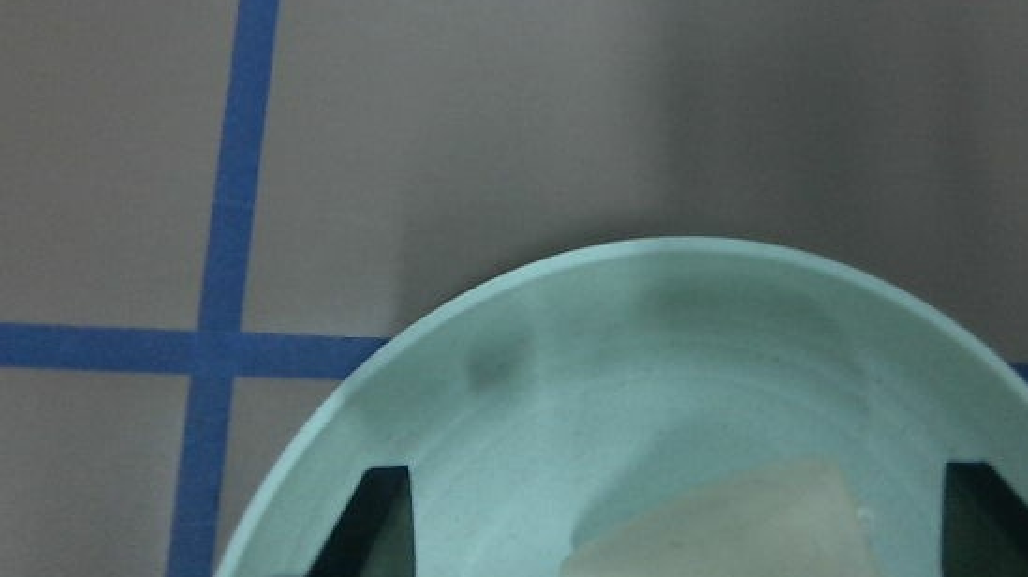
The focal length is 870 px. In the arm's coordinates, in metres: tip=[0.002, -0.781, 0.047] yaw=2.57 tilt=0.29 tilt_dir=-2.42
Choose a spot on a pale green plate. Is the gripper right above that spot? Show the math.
Pale green plate: pixel (605, 377)
Spot straight below the gripper: (648, 456)
Offset right in the image ≈ -0.010 m
Offset up in the image ≈ 0.017 m
Image right, in the arm's axes = (cos(yaw), sin(yaw)) = (cos(2.57), sin(2.57)) = (-0.841, 0.541)
Image up, in the arm's axes = (-sin(yaw), cos(yaw)) = (-0.541, -0.841)
Move = offset right * image right + offset up * image up = -0.010 * (-0.841, 0.541) + 0.017 * (-0.541, -0.841) = (-0.001, -0.020) m
New position = tip + move = (0.002, -0.781) + (-0.001, -0.020) = (0.001, -0.801) m
Length of the move = sqrt((-0.001)^2 + (-0.020)^2) = 0.02002 m
Lined up (within 0.02 m)? 0.02002 >= 0.02, so no
